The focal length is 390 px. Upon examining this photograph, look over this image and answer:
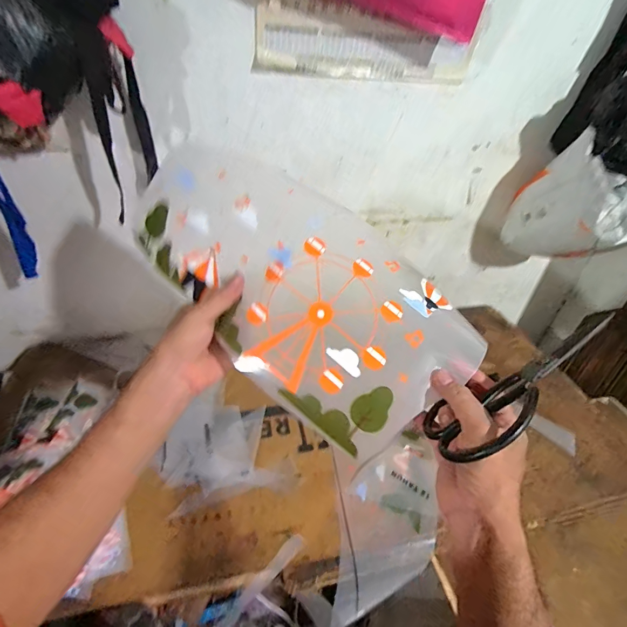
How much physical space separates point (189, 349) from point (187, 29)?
573 mm

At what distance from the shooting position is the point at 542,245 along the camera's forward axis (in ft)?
3.07

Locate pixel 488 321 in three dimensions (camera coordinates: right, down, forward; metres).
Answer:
(0.515, 0.023, 1.157)

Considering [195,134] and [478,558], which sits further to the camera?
[195,134]

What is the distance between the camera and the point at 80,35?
1.895ft

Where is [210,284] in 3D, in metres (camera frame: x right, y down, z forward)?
(-0.114, -0.033, 0.435)

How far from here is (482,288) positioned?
122.1cm

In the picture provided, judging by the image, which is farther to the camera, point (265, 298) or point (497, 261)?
point (497, 261)

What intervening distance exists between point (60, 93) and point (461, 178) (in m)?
0.84

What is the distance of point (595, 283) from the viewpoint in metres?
1.28

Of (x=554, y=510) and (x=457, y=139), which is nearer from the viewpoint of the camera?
(x=554, y=510)

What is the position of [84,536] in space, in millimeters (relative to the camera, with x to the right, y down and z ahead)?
(-198, 193, 339)

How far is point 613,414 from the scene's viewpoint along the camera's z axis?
915 millimetres

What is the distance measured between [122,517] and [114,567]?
73 mm

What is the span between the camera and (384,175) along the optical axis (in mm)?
908

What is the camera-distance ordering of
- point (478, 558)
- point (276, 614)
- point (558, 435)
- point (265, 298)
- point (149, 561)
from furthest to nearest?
point (276, 614) → point (558, 435) → point (149, 561) → point (265, 298) → point (478, 558)

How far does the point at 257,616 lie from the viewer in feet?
3.41

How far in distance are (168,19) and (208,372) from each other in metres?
0.60

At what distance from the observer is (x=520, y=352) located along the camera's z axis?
1.05 m

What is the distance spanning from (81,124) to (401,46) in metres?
0.60

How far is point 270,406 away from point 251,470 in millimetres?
157

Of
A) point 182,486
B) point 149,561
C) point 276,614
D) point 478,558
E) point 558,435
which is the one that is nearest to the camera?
point 478,558

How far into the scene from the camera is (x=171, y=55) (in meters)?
0.66
